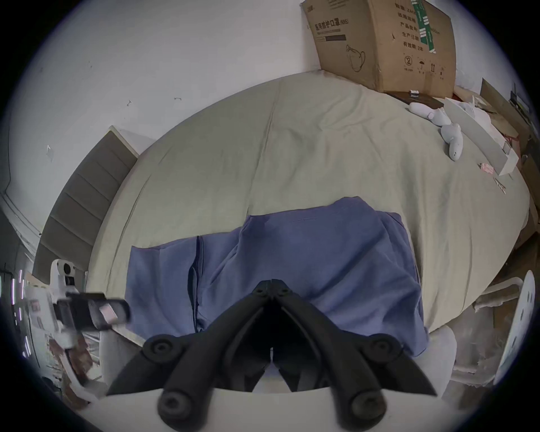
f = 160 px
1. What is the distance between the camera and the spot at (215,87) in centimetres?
around 74.6 cm
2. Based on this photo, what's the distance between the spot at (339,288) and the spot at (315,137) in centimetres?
around 27.3 cm
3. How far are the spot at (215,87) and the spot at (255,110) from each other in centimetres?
around 59.3 cm
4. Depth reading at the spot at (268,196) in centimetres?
around 24.3 cm
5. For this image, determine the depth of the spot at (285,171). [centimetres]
around 26.0 cm
